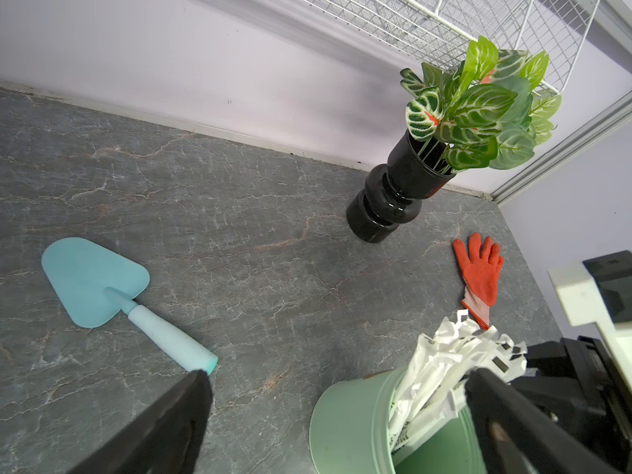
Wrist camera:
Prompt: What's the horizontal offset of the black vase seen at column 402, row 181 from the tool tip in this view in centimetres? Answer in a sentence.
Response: The left/right displacement of the black vase seen at column 402, row 181 relative to the tool tip is 9.7 centimeters right.

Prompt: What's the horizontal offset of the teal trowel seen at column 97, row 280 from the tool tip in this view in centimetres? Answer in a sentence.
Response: The left/right displacement of the teal trowel seen at column 97, row 280 relative to the tool tip is 24.7 centimeters left.

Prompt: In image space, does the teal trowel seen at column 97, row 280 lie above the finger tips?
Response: Yes.

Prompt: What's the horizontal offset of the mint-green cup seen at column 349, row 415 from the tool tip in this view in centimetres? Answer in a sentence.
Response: The left/right displacement of the mint-green cup seen at column 349, row 415 relative to the tool tip is 1.5 centimeters right.

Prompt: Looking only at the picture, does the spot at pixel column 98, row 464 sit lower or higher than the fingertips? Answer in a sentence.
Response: The spot at pixel column 98, row 464 is lower in the picture.

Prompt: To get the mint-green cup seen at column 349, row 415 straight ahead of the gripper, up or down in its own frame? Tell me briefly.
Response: Move the gripper down.

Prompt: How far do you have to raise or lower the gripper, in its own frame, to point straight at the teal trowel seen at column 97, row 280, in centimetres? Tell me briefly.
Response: The gripper should go 7.9 centimeters down.

